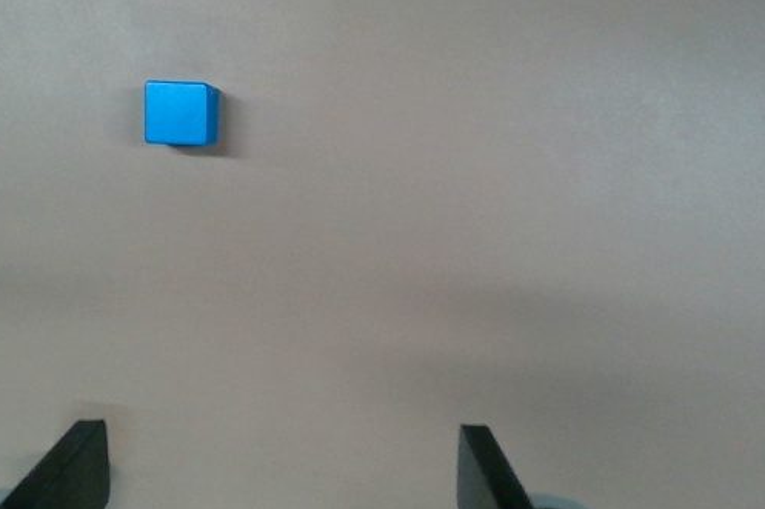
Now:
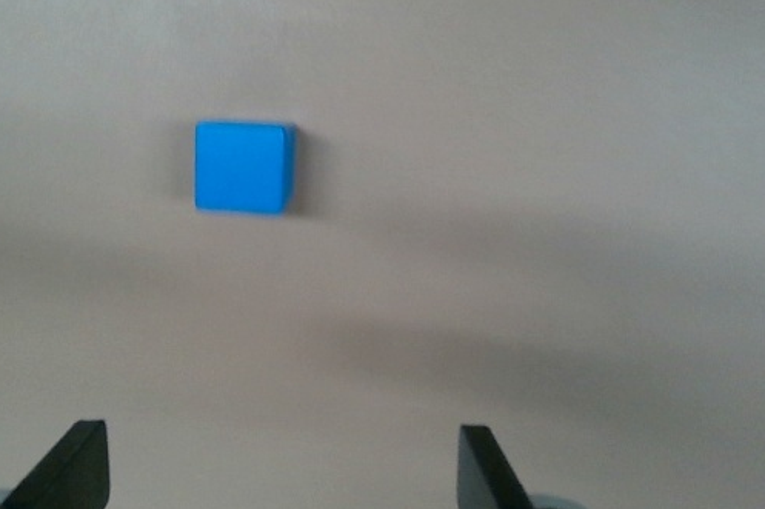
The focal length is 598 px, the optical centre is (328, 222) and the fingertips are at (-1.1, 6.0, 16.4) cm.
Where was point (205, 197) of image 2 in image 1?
[152, 133]
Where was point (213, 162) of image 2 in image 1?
[158, 107]
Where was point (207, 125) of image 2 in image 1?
[154, 81]
